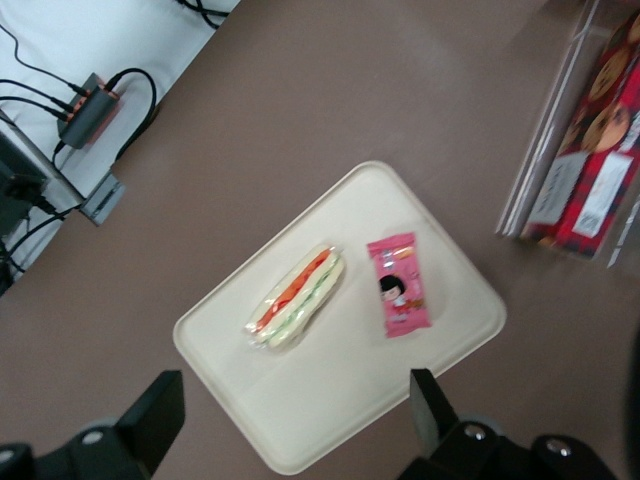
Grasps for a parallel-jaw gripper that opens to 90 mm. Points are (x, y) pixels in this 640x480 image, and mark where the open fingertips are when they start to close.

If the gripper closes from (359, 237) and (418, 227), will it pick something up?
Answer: No

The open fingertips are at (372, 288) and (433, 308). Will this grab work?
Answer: Yes

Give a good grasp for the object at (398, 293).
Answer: [[373, 289], [429, 278]]

